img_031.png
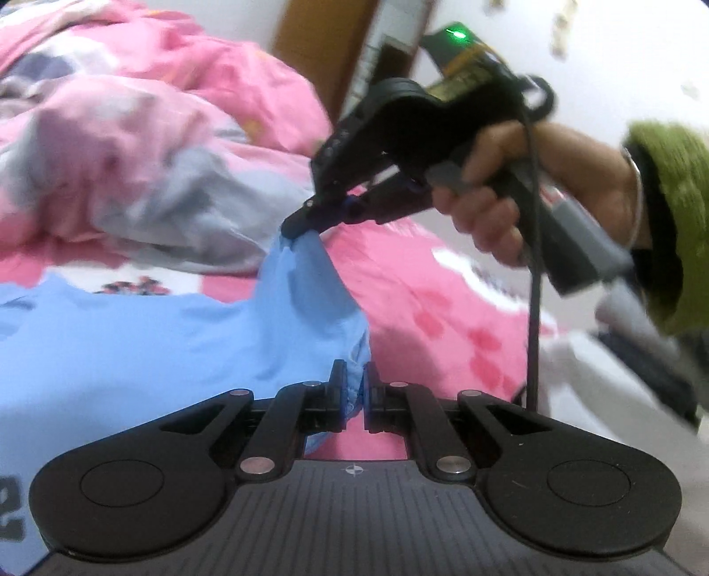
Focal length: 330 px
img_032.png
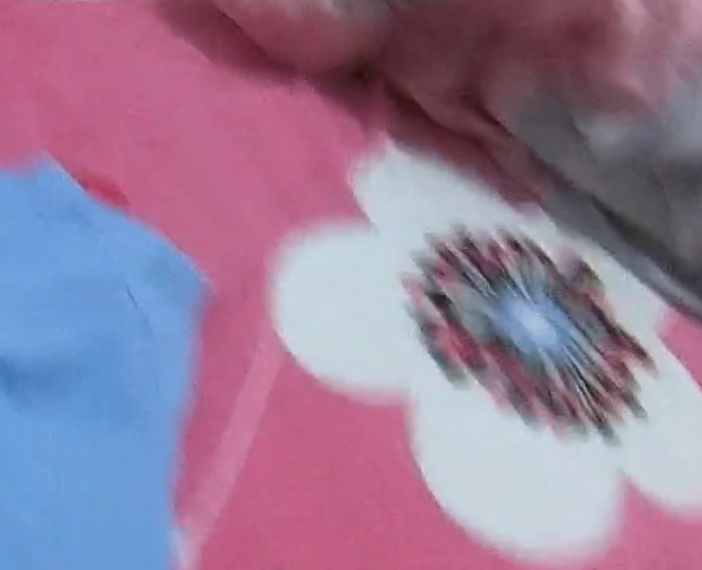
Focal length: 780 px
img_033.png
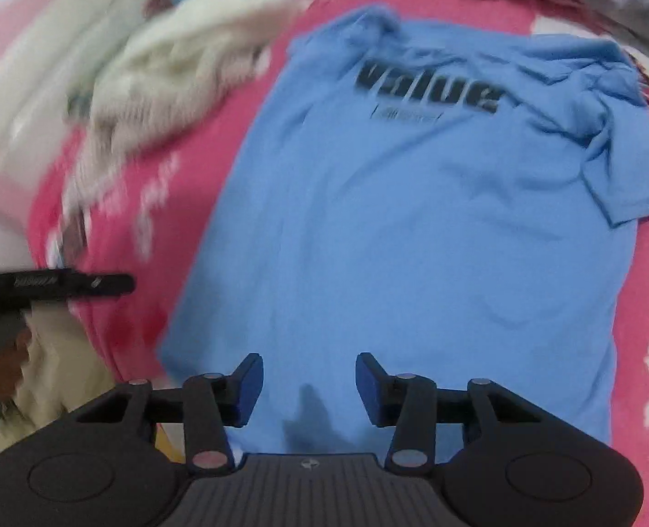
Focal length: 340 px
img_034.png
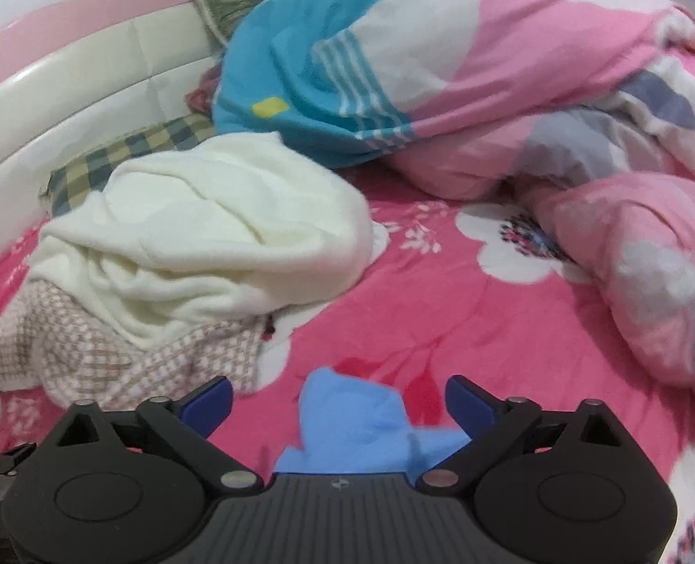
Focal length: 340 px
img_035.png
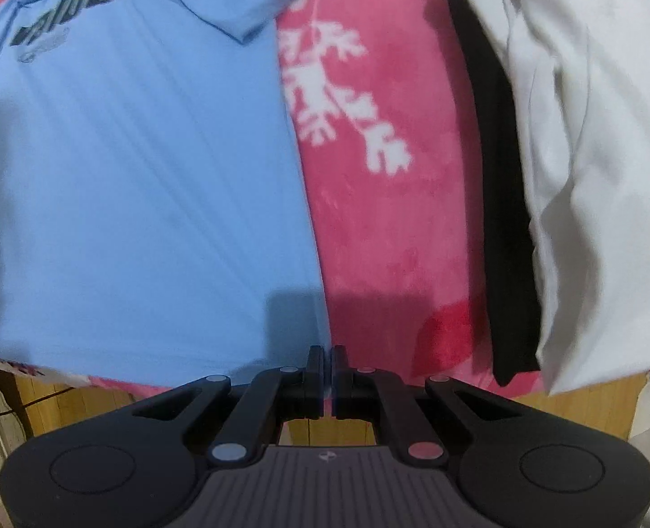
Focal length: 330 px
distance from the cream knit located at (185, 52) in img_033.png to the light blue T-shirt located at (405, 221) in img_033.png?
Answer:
43.2 centimetres
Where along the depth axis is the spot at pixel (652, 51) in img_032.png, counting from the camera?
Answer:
38.4 centimetres
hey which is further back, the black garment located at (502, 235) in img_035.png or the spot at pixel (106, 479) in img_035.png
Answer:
the black garment located at (502, 235) in img_035.png
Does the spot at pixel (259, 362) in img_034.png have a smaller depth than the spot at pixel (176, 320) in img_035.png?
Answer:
no
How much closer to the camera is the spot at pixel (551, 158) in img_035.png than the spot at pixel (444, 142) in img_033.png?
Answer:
18.3 centimetres
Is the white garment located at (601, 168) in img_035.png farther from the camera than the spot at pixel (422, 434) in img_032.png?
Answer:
no
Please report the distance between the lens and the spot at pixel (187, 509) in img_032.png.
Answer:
25.7 centimetres
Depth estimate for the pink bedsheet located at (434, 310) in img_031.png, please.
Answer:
42.5 centimetres
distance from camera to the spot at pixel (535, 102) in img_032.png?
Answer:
44.8 centimetres
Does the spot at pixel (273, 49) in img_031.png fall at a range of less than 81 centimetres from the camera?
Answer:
no
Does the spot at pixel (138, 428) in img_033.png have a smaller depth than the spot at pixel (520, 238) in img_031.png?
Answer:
yes
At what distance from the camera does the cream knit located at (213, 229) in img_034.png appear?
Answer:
29.8 centimetres
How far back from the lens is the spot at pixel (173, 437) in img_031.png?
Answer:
6.4 centimetres
